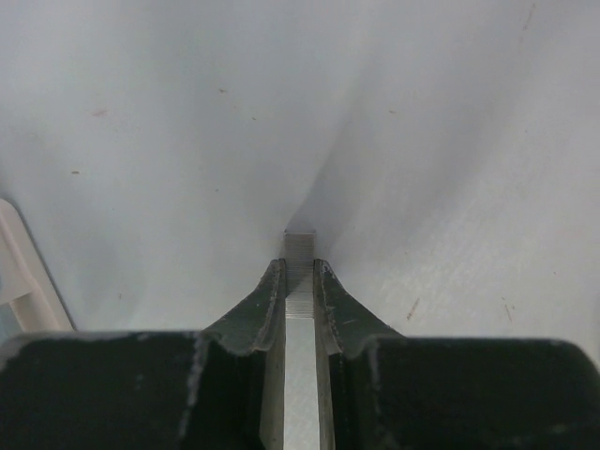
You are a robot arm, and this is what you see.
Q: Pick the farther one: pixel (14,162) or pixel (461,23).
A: pixel (14,162)
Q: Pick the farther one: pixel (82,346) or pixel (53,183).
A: pixel (53,183)
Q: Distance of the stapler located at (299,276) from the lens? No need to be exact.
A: 151 mm
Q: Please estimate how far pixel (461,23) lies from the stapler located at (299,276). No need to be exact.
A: 113 mm
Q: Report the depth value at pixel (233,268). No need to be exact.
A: 156 mm
